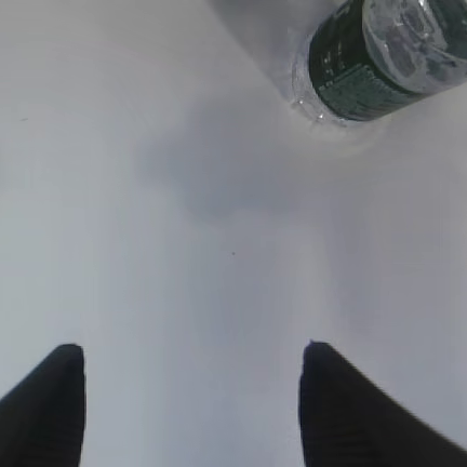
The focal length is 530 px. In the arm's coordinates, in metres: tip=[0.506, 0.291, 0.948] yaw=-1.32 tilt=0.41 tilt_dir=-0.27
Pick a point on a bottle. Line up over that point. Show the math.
Bottle: pixel (382, 54)
Spot straight below the gripper: (121, 301)
Error right in the image ~ 0.104 m
Error up in the image ~ 0.117 m
Image right, in the arm's axes = (cos(yaw), sin(yaw)) = (cos(-1.32), sin(-1.32)) = (0.248, -0.969)
Image up, in the arm's axes = (-sin(yaw), cos(yaw)) = (0.969, 0.248)
Move = error right * image right + error up * image up = 0.104 * (0.248, -0.969) + 0.117 * (0.969, 0.248) = (0.139, -0.072) m
New position = tip + move = (0.506, 0.291) + (0.139, -0.072) = (0.645, 0.219) m
Length of the move = sqrt(0.139**2 + (-0.072)**2) = 0.157 m
Already lined up (within 0.02 m)? 0.157 >= 0.02, so no
